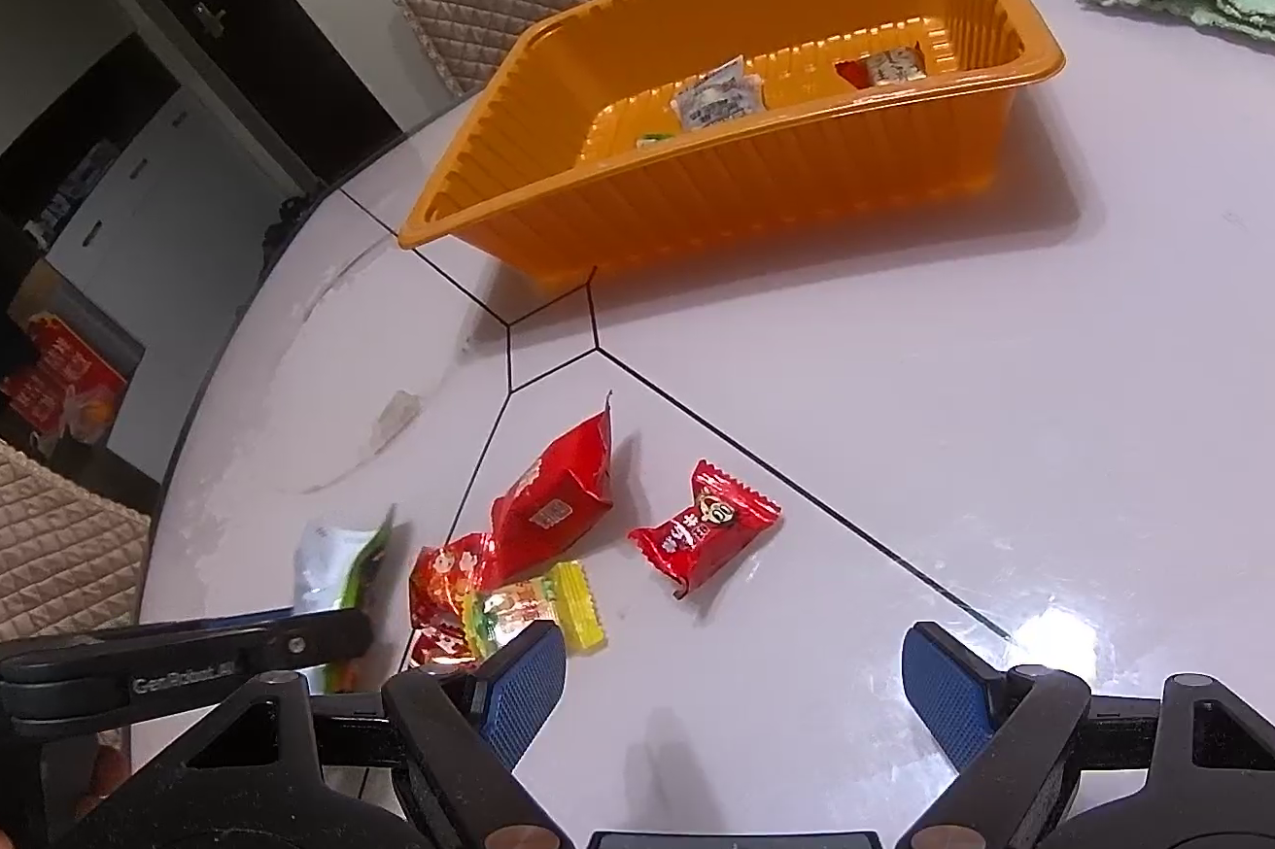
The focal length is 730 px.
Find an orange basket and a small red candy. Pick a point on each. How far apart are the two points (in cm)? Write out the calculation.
Orange basket: pixel (554, 132), depth ≈ 38.2 cm
Small red candy: pixel (700, 540), depth ≈ 21.4 cm
Offset in the image plane ≈ 23.3 cm
Depth offset = 38.2 - 21.4 = 16.8 cm
Straight-line distance = √(offset in the image plane² + depth offset²) = √(23.3² + 16.8²) = 28.7 cm
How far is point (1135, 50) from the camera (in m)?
0.28
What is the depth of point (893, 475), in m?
0.22
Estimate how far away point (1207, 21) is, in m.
0.26
